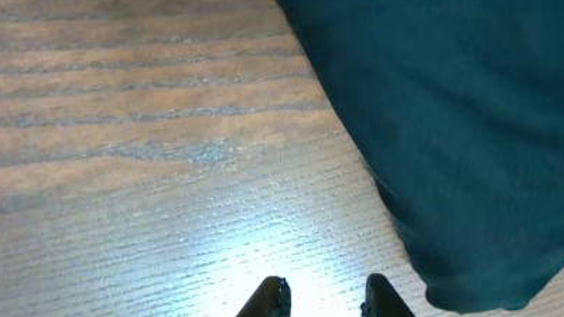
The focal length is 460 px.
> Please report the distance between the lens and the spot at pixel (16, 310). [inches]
8.3 inches.
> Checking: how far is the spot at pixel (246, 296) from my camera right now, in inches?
9.0 inches.
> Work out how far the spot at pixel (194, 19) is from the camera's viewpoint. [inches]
8.3 inches.
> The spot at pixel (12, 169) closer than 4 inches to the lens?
No.
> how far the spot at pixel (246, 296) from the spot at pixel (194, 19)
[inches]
5.3 inches.
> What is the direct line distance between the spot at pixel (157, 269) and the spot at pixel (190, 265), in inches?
0.6 inches.
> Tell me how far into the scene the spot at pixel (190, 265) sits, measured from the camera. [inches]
8.8 inches.
